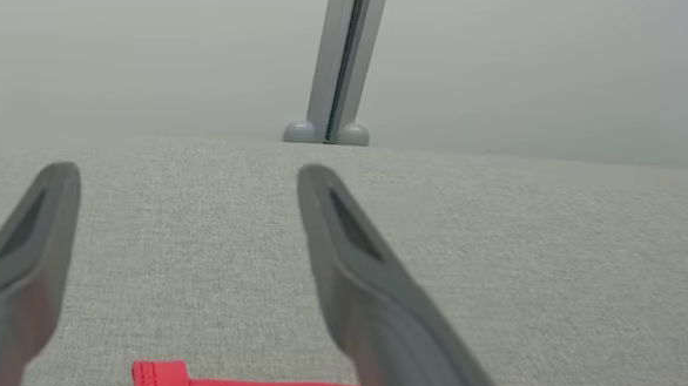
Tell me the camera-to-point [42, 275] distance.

Maybe 73 millimeters.

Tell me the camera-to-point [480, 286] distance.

Maybe 344 millimeters.

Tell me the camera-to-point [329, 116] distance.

Maybe 799 millimeters.

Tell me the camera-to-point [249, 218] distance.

Maybe 358 millimeters.

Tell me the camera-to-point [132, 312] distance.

Maybe 271 millimeters.

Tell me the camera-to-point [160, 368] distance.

Maybe 223 millimeters.

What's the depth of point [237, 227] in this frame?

Close to 349 millimeters.

